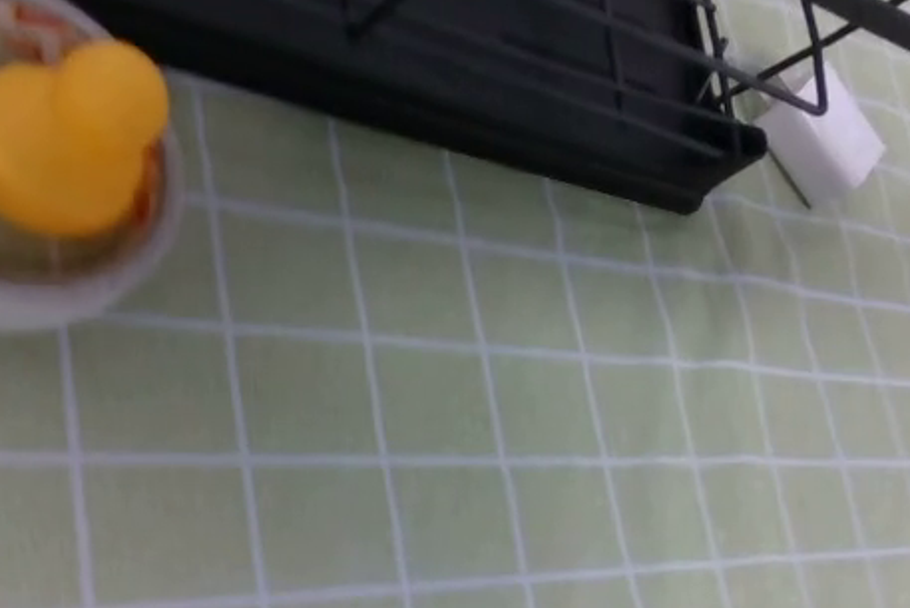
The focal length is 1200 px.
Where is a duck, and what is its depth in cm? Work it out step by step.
Pixel: (58, 138)
Opposite edges: (19, 225), (98, 40)
Size in the image = √((98 - 19)² + (225 - 40)²) = 201 px
Real size ≈ 5.4 cm
Distance from the camera = focal length · real size / size in the image = 1200 · 5.4 / 201 = 32.2 cm
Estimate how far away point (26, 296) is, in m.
0.312
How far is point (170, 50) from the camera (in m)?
0.386
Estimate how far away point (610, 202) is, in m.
0.510
